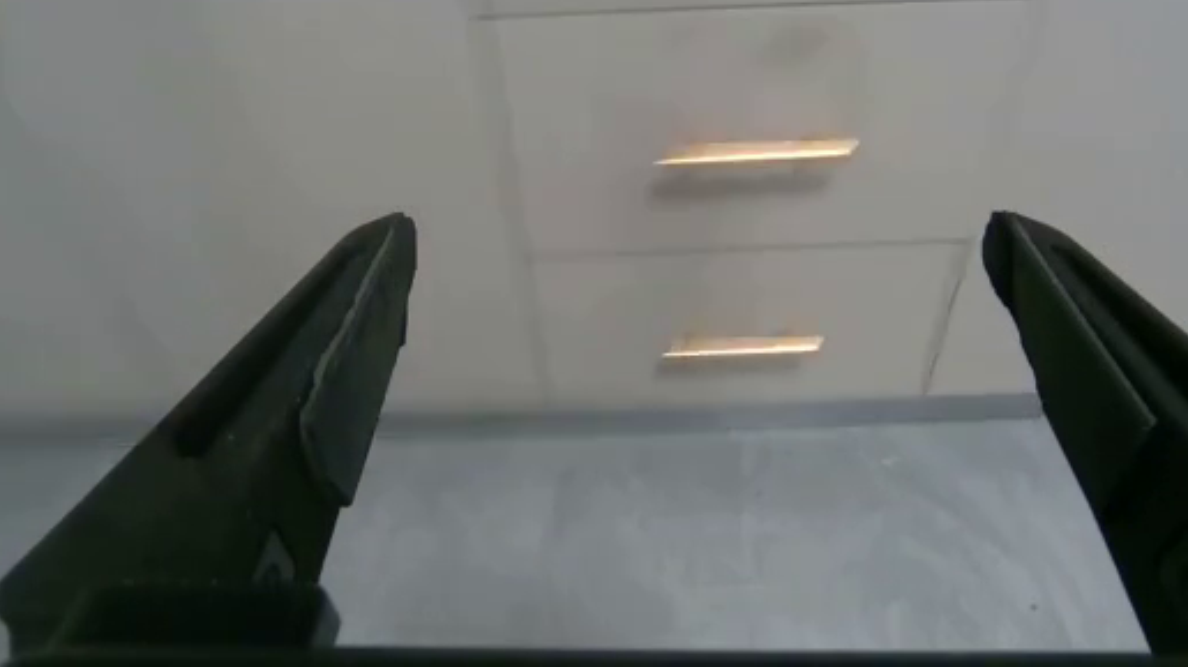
the drawer at [635, 86] long side ... 0.409 m
